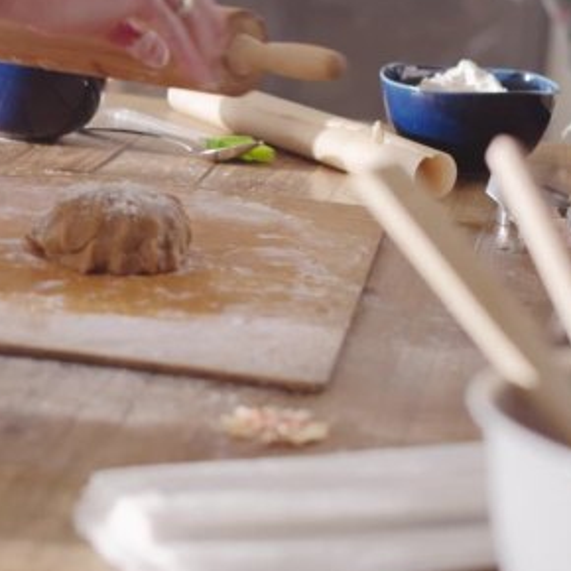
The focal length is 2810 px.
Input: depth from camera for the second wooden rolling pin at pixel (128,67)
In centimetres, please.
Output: 204.4 centimetres
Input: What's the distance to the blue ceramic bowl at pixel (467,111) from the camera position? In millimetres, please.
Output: 2204 millimetres
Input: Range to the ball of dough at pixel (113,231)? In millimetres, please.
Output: 1824 millimetres
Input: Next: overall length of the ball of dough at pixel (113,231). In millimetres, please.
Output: 107 millimetres
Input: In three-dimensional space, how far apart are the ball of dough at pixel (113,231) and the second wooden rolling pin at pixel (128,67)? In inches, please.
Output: 9.8 inches
